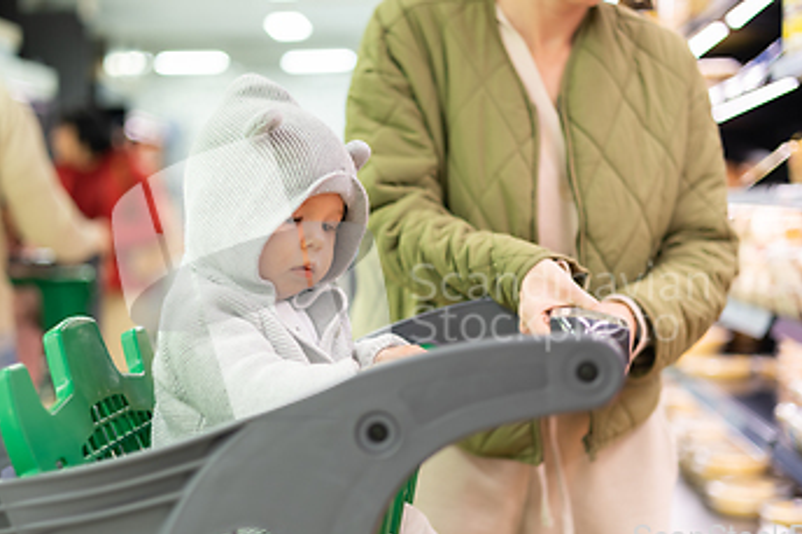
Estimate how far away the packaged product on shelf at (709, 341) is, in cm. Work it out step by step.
Edges: (720, 325), (692, 354)
Real size ≈ 16.4 cm
Size in pixels = √((720 - 692)² + (354 - 325)²) = 40 px
Focal length ≈ 890 px
Distance from the camera = focal length · real size / size in pixels = 890 · 16.4 / 40 = 364.9 cm
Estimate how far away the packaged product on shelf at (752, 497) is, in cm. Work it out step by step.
Edges: (704, 493), (789, 492)
Real size ≈ 28.2 cm
Size in pixels = √((789 - 704)² + (493 - 492)²) = 85 px
Distance from the camera = focal length · real size / size in pixels = 890 · 28.2 / 85 = 295.3 cm
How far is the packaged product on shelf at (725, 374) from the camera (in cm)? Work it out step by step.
Edges: (674, 365), (775, 369)
Real size ≈ 38.6 cm
Size in pixels = √((775 - 674)² + (369 - 365)²) = 101 px
Distance from the camera = focal length · real size / size in pixels = 890 · 38.6 / 101 = 340.1 cm
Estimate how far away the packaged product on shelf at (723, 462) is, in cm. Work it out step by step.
Edges: (688, 463), (767, 456)
Real size ≈ 28.6 cm
Size in pixels = √((767 - 688)² + (463 - 456)²) = 79 px
Distance from the camera = focal length · real size / size in pixels = 890 · 28.6 / 79 = 322.2 cm
